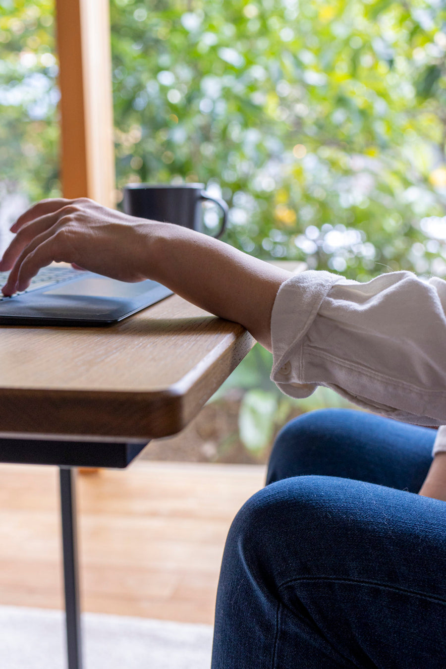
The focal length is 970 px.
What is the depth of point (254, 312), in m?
0.854
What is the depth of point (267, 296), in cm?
85.4
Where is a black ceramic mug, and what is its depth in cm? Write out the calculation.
Pixel: (171, 203)
Endpoints: (124, 196), (227, 211)
Span in the image = √((227 - 124)² + (211 - 196)²) = 104 px
Actual span ≈ 12.5 cm
Depth = focal length · actual span / span in the image = 970 · 12.5 / 104 = 116.6 cm
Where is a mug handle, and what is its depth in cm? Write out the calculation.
Pixel: (223, 208)
Endpoints: (205, 191), (224, 231)
Span in the image = √((224 - 205)² + (231 - 191)²) = 44 px
Actual span ≈ 5.5 cm
Depth = focal length · actual span / span in the image = 970 · 5.5 / 44 = 121.2 cm
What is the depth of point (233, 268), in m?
0.859
